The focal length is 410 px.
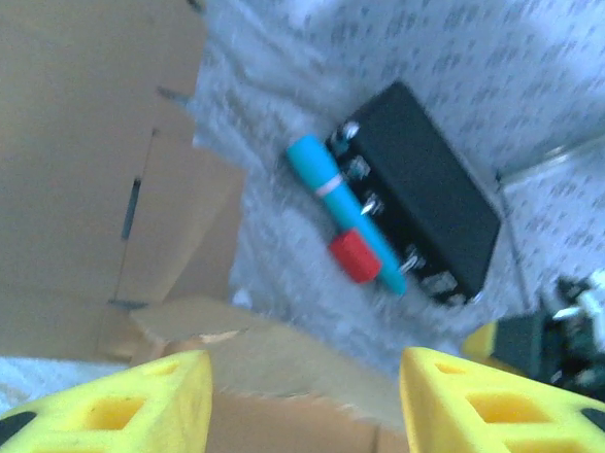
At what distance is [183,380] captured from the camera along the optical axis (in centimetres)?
7.5

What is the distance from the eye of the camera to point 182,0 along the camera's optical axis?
47.7cm

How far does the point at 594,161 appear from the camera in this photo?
81.1 centimetres

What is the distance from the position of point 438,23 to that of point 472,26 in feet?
0.173

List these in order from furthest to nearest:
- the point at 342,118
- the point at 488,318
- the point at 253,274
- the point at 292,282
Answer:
the point at 488,318, the point at 342,118, the point at 292,282, the point at 253,274

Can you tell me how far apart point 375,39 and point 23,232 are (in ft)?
1.832

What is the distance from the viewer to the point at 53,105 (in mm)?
330

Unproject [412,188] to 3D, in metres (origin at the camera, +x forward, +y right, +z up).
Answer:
(0.532, 0.145, 0.050)

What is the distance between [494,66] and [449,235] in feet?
1.089

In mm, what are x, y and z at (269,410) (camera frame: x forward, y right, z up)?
(371, -30, -168)

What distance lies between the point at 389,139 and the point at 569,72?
398 mm

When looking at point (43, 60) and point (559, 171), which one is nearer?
point (43, 60)

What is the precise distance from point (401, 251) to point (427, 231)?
51mm

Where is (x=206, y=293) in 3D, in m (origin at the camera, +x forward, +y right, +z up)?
(0.374, -0.088, -0.062)

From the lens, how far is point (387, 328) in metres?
0.508

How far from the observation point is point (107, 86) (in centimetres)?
36.4

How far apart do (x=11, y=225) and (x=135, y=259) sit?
92mm

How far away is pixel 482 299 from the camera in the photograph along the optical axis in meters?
0.675

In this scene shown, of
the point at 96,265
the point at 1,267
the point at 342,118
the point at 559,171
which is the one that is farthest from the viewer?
the point at 559,171

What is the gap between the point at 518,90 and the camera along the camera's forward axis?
720 mm

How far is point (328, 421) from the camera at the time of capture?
0.406m

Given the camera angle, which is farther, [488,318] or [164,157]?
[488,318]

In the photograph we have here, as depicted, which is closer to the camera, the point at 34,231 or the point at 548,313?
the point at 34,231
